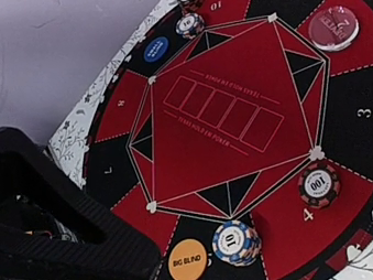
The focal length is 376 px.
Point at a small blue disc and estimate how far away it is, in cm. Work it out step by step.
Pixel: (156, 50)
Opposite edges: (145, 60), (166, 39)
Size in pixels = √((166 − 145)² + (60 − 39)²) = 30 px
Real size ≈ 4.8 cm
Distance from the camera = focal length × real size / size in pixels = 376 × 4.8 / 30 = 60.2 cm
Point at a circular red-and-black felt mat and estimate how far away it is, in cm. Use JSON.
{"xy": [220, 113], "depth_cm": 44.4}
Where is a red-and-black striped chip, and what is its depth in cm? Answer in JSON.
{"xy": [318, 185], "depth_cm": 31.1}
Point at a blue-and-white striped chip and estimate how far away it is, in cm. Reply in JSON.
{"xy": [236, 242], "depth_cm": 33.2}
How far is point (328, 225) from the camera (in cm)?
30.3
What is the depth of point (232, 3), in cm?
50.6
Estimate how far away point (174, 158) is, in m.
0.466
